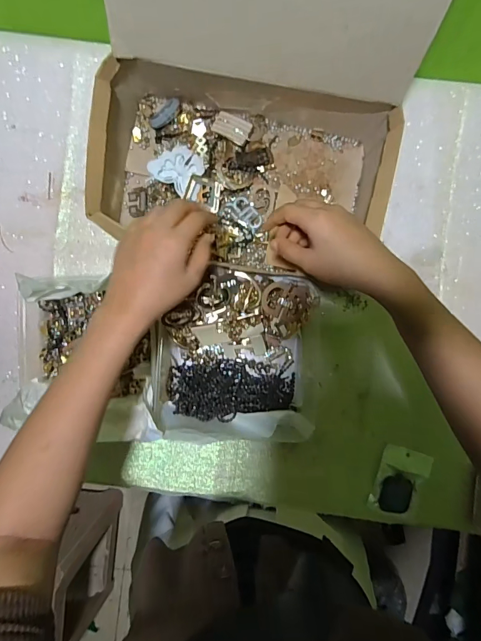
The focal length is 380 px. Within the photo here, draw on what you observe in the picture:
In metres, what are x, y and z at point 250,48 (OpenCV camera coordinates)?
(0.010, -0.276, 0.391)

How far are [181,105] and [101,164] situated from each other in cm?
15.7

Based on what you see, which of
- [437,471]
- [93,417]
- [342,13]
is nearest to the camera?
[93,417]

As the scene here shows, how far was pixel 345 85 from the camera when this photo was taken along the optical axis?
410 mm

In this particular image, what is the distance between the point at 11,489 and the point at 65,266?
0.319m

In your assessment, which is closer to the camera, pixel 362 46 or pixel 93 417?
pixel 93 417

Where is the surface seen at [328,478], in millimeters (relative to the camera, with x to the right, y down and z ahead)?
(118, 213, 516)

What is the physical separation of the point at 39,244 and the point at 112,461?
31.1 cm

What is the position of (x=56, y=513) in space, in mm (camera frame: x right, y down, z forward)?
(-141, 148, 289)

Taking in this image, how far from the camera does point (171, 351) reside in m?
0.517

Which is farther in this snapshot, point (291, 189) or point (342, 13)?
point (291, 189)

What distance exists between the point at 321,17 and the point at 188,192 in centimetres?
22.7

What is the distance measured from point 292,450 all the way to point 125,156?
0.455 metres

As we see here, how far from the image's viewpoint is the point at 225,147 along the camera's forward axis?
505 millimetres

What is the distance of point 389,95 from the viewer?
0.408m

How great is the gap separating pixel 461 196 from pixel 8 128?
24.57 inches

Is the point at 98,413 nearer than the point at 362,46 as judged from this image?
Yes

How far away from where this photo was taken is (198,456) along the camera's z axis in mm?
526

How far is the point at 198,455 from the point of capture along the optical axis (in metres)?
0.526

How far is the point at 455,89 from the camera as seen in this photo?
516 mm

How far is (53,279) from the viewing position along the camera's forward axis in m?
0.510

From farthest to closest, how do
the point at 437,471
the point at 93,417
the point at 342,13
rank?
the point at 437,471 > the point at 342,13 > the point at 93,417

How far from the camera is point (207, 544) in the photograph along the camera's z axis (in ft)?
1.171
